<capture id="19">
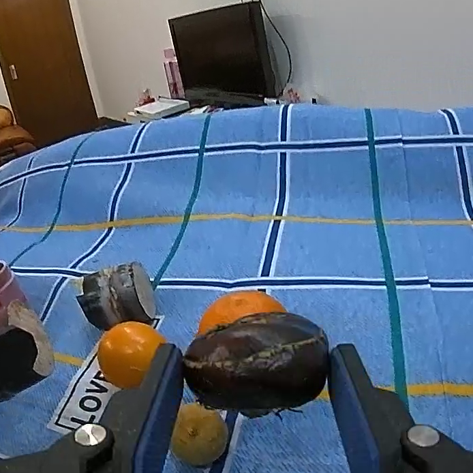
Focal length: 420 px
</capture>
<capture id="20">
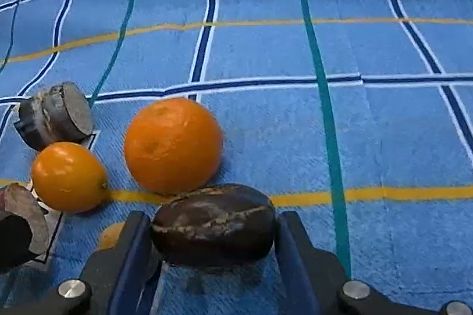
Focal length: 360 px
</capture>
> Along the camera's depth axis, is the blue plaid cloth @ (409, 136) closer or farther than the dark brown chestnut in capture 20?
farther
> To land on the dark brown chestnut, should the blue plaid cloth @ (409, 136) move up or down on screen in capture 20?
down
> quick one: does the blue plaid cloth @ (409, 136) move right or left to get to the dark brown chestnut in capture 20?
left
